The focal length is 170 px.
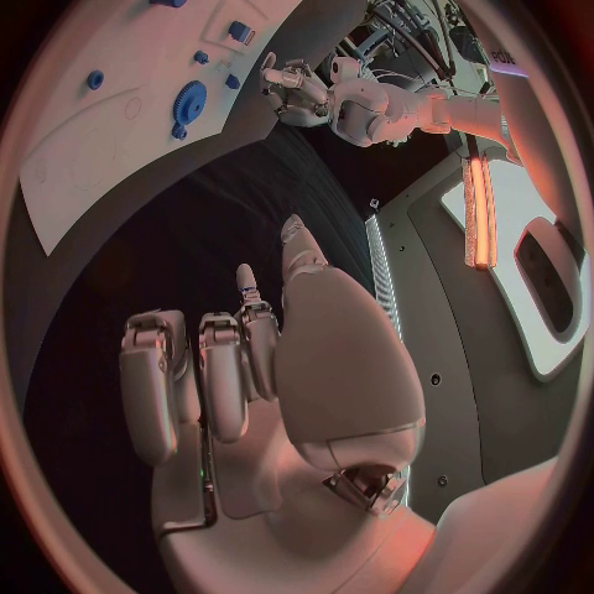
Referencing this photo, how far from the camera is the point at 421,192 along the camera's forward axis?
186.6cm

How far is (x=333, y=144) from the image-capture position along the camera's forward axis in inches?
86.08

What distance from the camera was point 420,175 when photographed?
6.625ft

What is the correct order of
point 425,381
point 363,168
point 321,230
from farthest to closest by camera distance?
1. point 363,168
2. point 321,230
3. point 425,381

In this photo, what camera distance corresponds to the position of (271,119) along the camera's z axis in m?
0.507

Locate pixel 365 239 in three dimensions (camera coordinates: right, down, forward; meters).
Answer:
(1.103, -0.691, 2.292)

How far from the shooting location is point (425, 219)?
1.589m

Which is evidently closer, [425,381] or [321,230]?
[425,381]

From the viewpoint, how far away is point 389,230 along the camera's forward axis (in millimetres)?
2054

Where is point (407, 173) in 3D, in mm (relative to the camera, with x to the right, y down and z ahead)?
(1927, -1643, 2087)

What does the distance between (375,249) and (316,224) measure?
128.7 cm

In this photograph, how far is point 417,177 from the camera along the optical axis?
2058 mm

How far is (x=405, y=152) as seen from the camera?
76.01 inches

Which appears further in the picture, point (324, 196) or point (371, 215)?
point (371, 215)

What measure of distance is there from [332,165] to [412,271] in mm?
1882

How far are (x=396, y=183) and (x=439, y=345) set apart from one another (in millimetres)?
2355

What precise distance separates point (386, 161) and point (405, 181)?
1.395 ft

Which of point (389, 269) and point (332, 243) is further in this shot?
point (389, 269)

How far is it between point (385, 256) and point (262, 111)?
1.916m

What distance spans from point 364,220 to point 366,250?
897 millimetres

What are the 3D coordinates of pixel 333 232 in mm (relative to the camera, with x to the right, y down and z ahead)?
(383, -480, 1460)

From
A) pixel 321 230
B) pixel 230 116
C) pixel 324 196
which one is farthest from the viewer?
pixel 324 196

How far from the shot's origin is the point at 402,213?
1980mm
